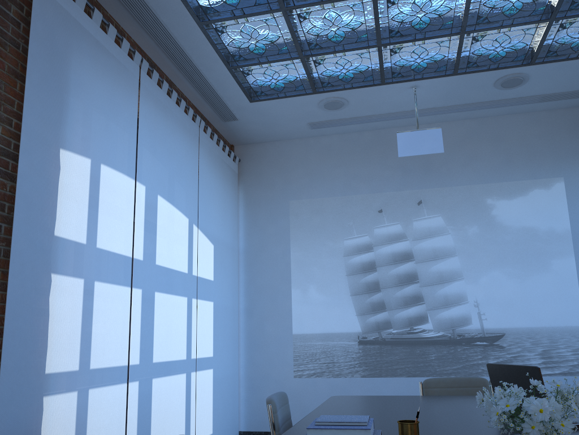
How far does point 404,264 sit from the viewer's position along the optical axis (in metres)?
6.39

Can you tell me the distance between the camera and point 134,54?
4461 millimetres

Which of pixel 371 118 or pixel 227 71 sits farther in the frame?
pixel 371 118

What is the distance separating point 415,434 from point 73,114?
119 inches

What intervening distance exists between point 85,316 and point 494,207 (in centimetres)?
494

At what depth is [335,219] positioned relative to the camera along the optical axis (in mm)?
6714

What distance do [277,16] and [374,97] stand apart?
1.88 m

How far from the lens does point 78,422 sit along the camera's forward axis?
3.36 meters

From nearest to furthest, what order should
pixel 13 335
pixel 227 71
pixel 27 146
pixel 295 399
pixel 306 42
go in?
1. pixel 13 335
2. pixel 27 146
3. pixel 306 42
4. pixel 227 71
5. pixel 295 399

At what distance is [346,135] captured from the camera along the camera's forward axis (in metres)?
6.90

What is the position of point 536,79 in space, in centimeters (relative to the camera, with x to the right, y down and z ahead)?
(275, -175, 558)

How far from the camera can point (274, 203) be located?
695 cm

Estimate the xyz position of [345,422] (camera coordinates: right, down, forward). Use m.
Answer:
(0.21, 0.70, 1.91)

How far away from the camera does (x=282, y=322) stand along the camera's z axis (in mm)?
6613

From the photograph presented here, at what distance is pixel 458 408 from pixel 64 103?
10.6ft

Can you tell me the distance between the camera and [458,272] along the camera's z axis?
6226 mm

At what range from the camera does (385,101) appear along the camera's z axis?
601 centimetres

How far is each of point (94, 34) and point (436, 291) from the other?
467 cm

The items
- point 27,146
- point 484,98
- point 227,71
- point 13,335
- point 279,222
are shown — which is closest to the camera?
point 13,335

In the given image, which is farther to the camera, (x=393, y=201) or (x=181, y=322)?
(x=393, y=201)

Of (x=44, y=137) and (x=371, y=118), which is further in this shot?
(x=371, y=118)

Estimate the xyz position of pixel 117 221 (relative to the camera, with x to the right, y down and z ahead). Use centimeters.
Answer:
(-137, -13, 399)

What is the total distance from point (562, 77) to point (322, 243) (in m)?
3.38
